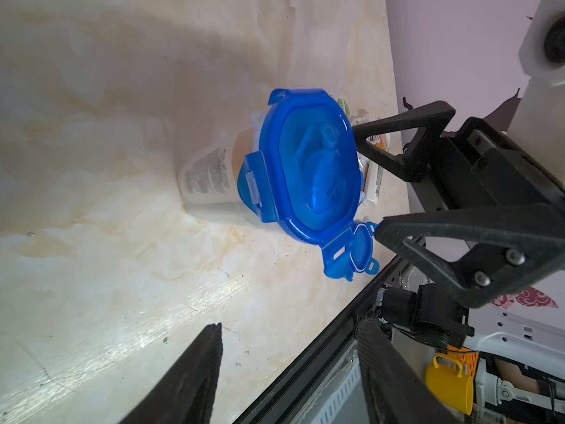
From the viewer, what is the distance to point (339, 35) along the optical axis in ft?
1.36

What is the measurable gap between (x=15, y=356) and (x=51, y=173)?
0.11 m

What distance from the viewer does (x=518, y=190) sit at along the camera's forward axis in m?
0.13

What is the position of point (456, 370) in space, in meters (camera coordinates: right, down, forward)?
(0.456, 0.388, 0.625)

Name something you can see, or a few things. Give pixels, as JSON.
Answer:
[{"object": "kit", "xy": [207, 179]}]

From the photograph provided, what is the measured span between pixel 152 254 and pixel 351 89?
42.0cm

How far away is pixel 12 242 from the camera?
0.507 feet

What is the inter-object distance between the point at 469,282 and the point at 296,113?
135 millimetres

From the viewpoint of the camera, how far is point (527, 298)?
0.58m

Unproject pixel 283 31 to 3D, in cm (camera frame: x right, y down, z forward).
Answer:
(0.2, -23.3, 31.9)

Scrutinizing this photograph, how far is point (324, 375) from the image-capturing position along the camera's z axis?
0.36 metres

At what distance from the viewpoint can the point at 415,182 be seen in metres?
0.21

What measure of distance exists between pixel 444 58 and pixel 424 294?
54.3 centimetres

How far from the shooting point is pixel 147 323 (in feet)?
0.68

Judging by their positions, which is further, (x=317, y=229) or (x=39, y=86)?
(x=39, y=86)

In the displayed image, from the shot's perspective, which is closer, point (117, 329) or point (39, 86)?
point (39, 86)

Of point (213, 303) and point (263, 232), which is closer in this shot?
point (213, 303)

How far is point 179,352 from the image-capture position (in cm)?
22.5
